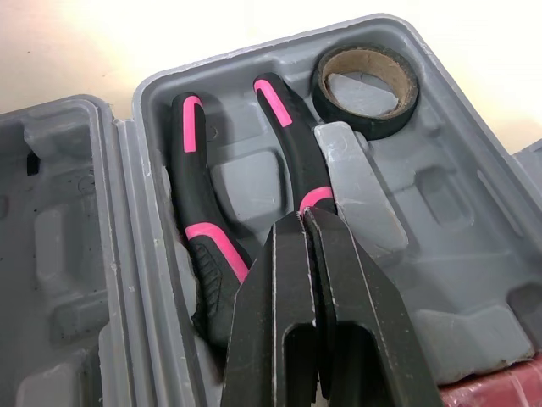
### Give the depth of the black tape roll at (364, 80) relative to the camera.
A: 7.3 centimetres
B: 13.0 centimetres
B

### Please tell me the depth of the pliers at (207, 233) as seen from the camera.
A: 5.1 centimetres
B: 9.6 centimetres
C: 2.7 centimetres
D: 18.2 centimetres
B

### In terms of distance to the camera, which is greater: the point at (137, 343) or the point at (190, 69)?
A: the point at (137, 343)
B: the point at (190, 69)
B

### depth from camera for the point at (397, 227)
A: 17.8 centimetres
B: 9.7 centimetres
C: 5.3 centimetres
D: 32.7 centimetres
B

### Calculate the distance from the pliers at (207, 233) to the point at (466, 318).
A: 7.3 centimetres
B: 3.6 centimetres
A

